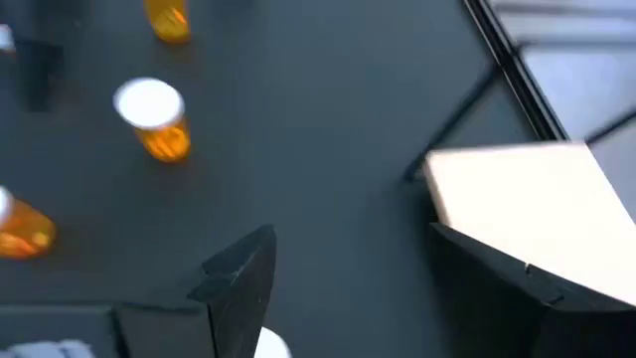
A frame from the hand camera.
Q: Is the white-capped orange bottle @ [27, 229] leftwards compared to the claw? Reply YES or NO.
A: YES
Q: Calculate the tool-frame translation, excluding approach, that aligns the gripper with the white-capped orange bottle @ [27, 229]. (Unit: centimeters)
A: Left by 23.0 cm, down by 6.2 cm
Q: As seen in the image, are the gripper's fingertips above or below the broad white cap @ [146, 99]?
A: Below
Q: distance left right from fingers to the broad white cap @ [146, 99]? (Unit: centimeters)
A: Left by 15.2 cm
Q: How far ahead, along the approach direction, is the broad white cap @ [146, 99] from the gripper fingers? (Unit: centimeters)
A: 17.2 cm
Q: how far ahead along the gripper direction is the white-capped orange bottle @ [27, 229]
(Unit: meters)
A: 0.115 m
